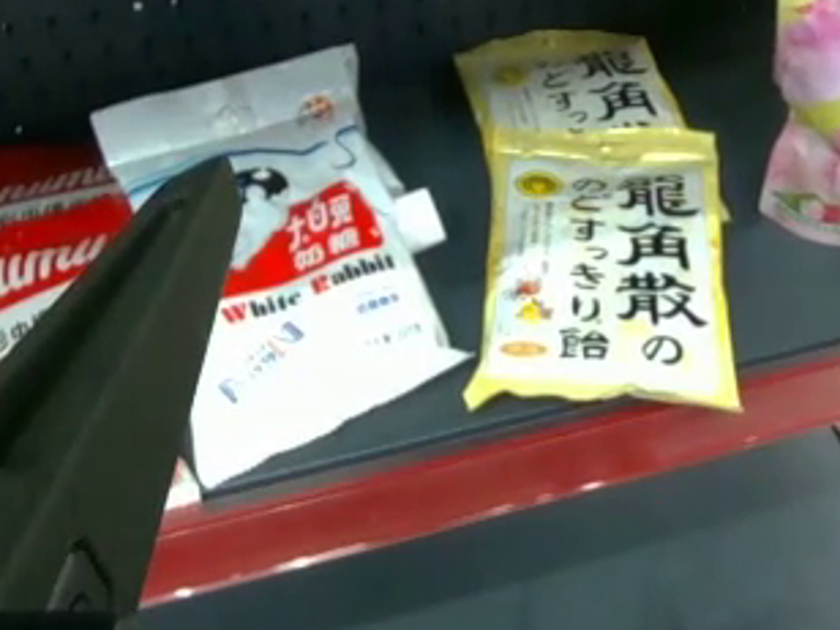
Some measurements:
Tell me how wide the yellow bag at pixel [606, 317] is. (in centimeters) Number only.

12.2

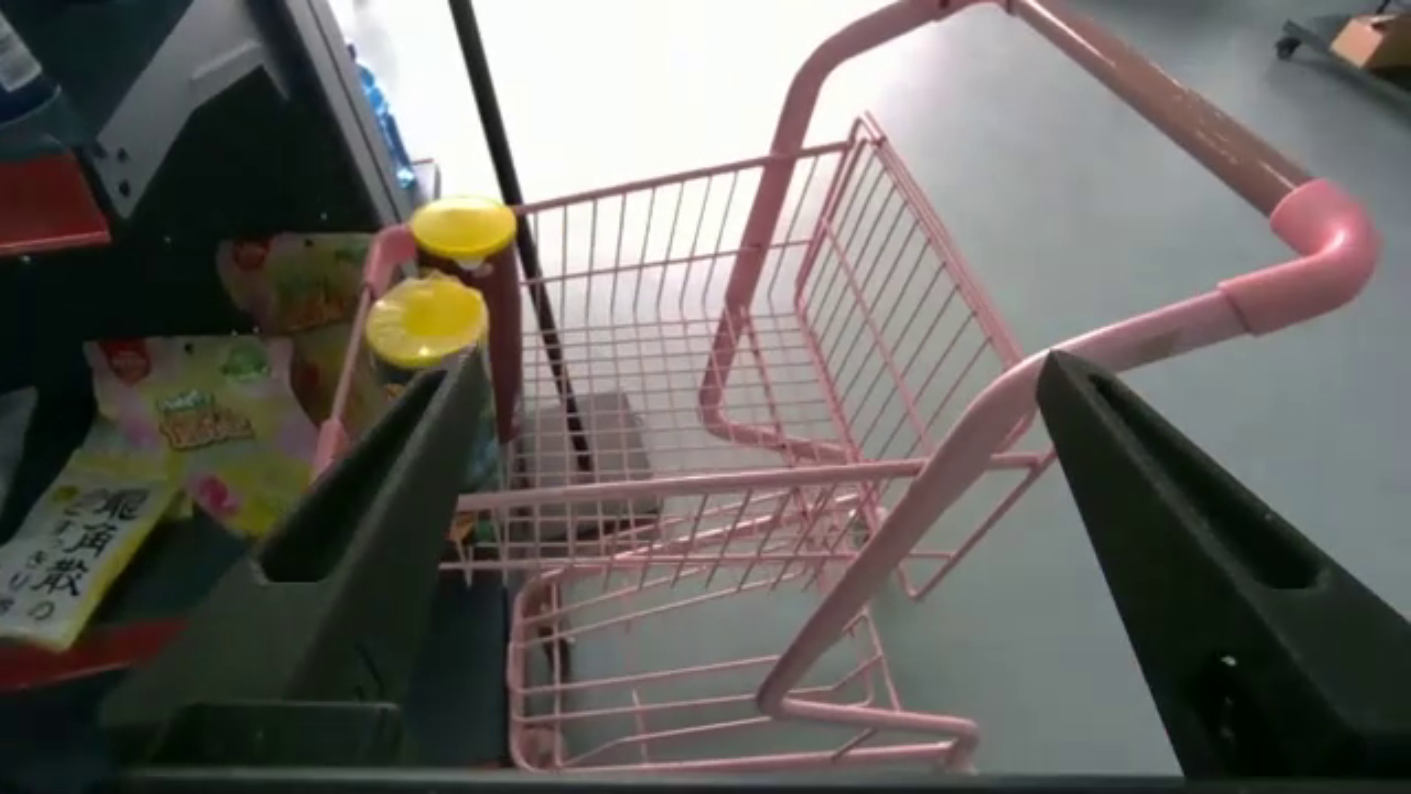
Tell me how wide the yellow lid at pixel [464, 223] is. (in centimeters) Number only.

6.8

